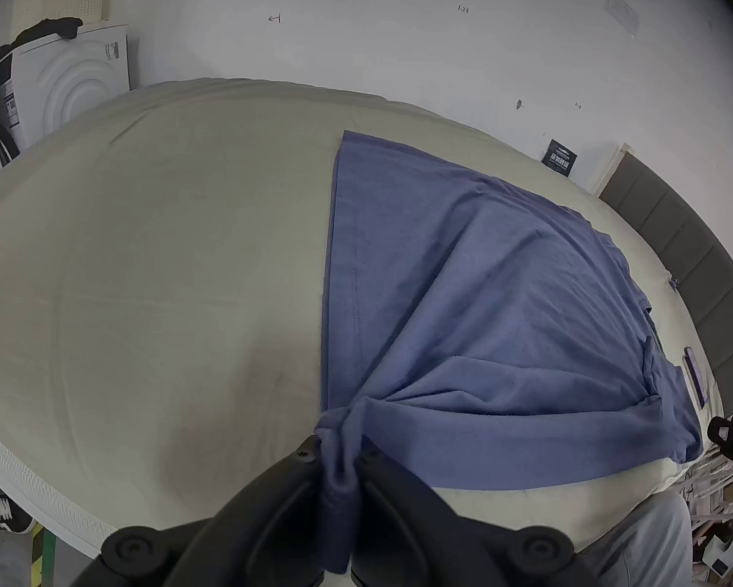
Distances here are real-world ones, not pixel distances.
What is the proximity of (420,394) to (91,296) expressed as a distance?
22.8 cm

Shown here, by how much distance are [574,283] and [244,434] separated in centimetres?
35.6

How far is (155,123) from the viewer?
0.350 meters

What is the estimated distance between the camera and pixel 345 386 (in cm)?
14.2

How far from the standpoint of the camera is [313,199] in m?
0.256

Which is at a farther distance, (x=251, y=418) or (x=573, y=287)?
(x=573, y=287)

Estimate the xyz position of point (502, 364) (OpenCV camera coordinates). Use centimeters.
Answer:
(8.5, 4.2, 15.7)

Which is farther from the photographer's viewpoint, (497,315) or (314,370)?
(497,315)

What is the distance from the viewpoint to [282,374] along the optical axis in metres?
0.140

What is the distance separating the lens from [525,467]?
0.121 m

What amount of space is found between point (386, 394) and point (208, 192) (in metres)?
0.243

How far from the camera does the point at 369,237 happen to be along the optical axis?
233mm

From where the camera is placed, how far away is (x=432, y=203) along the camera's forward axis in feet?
0.979

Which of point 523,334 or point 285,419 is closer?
point 285,419

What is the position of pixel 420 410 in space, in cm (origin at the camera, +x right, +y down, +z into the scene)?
(2.6, 5.4, 12.0)

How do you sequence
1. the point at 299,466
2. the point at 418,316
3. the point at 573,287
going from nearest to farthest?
1. the point at 299,466
2. the point at 418,316
3. the point at 573,287

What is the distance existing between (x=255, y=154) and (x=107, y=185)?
0.191 meters

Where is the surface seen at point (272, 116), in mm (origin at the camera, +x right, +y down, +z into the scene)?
(-160, -328, 423)

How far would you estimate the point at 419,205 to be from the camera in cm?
29.1

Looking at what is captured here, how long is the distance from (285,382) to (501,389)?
0.124 metres

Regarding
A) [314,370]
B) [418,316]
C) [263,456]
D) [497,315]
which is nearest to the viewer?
[263,456]

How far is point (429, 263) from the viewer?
22.4 centimetres

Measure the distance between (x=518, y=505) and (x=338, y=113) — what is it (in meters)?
0.649
